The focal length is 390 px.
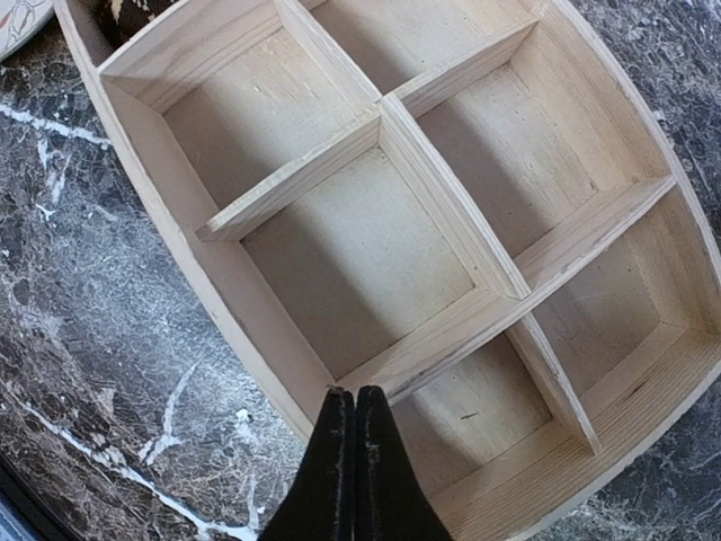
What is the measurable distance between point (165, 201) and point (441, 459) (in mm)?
154

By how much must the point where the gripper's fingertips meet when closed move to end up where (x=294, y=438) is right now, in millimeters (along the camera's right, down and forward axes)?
(-26, 46, 83)

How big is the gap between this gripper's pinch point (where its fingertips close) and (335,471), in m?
0.03

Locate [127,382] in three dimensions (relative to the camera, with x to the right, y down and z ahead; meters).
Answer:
(-0.112, 0.056, 0.168)

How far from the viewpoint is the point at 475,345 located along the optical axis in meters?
0.11

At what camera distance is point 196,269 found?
0.11 meters

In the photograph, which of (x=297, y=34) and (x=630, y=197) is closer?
(x=630, y=197)

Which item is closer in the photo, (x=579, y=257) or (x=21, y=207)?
(x=579, y=257)

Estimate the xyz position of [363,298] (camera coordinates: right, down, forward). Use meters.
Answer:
(0.006, 0.011, 0.162)

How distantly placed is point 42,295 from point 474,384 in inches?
9.00

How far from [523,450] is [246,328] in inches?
5.18

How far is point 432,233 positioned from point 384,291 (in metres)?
0.03

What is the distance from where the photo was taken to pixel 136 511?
0.562 ft

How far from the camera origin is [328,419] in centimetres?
6.5

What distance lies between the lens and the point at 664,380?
0.12 m

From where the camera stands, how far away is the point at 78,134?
16.5 cm

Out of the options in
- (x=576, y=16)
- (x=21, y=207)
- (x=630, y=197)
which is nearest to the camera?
(x=576, y=16)

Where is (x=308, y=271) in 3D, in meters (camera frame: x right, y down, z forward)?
(-0.017, 0.000, 0.162)

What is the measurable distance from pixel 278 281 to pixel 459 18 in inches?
5.75

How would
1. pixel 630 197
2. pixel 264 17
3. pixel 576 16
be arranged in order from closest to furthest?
1. pixel 576 16
2. pixel 630 197
3. pixel 264 17

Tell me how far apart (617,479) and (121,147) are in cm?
27.7

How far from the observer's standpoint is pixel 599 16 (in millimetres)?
146

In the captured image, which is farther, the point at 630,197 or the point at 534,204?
the point at 534,204

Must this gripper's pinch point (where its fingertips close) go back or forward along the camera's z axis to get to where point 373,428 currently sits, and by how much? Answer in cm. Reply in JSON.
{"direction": "back", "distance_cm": 1.9}

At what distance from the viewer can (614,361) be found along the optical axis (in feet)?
0.49

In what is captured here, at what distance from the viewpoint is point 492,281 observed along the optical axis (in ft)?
0.43

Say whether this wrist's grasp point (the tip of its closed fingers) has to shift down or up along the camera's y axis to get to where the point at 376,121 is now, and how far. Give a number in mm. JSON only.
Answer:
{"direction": "up", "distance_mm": 80}
